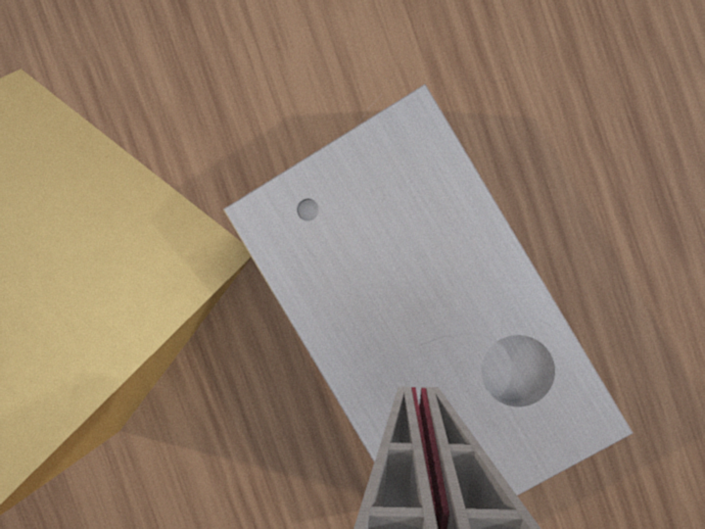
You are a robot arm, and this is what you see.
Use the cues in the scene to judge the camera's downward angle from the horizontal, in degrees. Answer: Approximately 85 degrees.
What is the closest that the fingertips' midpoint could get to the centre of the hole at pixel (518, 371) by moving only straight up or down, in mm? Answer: Approximately 39mm.
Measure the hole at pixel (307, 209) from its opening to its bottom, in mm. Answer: Approximately 5mm.
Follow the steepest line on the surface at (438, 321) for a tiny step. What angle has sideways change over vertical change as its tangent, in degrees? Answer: Approximately 90 degrees.
